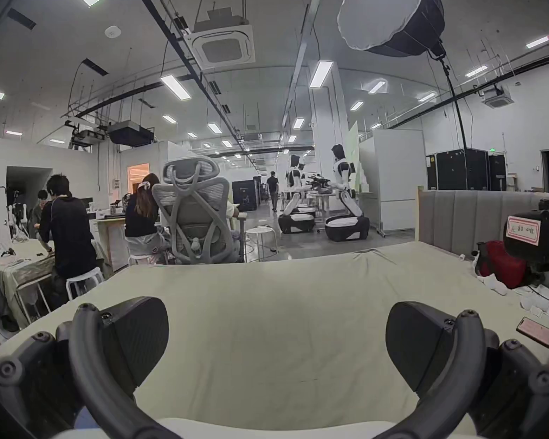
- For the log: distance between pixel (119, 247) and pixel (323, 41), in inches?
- approximately 245.7 in
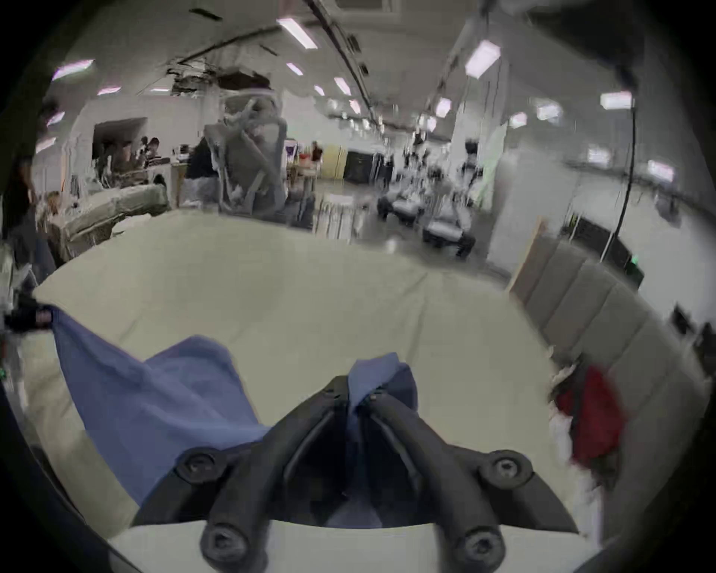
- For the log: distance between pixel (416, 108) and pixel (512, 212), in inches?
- approximately 219.2 in
